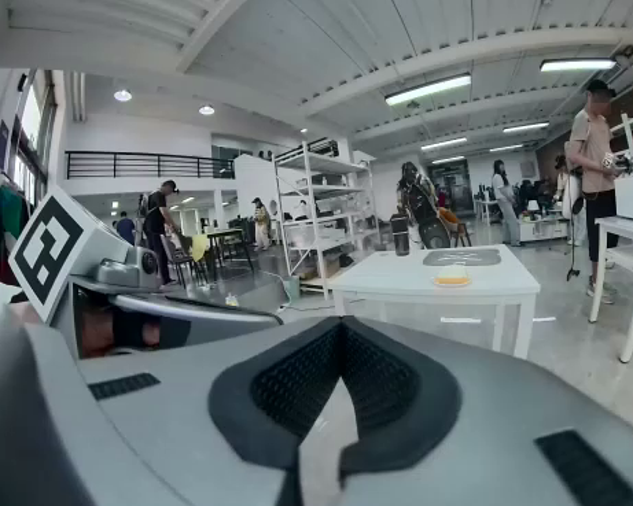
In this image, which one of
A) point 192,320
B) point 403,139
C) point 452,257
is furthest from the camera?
point 403,139

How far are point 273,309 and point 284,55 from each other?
10.061 feet

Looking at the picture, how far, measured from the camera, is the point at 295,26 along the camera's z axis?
1304mm

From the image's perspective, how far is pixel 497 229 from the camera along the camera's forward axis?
4048 millimetres

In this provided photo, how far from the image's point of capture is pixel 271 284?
275.8 centimetres

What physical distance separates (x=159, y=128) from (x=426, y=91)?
27.799 ft

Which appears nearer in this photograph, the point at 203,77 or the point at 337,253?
the point at 203,77

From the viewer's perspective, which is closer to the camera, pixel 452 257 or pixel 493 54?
pixel 452 257

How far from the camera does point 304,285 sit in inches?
116.07

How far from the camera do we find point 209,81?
189.5cm

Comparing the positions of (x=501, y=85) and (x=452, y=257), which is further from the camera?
(x=501, y=85)

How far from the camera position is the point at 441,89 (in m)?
1.881

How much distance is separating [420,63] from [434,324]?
2947mm

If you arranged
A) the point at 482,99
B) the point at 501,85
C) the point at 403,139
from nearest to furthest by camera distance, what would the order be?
the point at 501,85 → the point at 482,99 → the point at 403,139

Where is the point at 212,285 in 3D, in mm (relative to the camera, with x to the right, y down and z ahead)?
(-1542, 517, 3011)

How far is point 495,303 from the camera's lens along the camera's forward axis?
1.836ft

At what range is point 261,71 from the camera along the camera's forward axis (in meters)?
1.990

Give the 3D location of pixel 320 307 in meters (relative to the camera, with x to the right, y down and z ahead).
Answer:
(0.041, 0.643, 2.444)

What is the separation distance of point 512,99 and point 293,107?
419.2 cm

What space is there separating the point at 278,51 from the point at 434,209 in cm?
258.1

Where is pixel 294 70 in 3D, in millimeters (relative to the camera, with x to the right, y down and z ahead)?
(-356, -2279, 2023)

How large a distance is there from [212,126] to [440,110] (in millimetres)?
7766

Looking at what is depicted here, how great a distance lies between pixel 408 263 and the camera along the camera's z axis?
3.334 ft
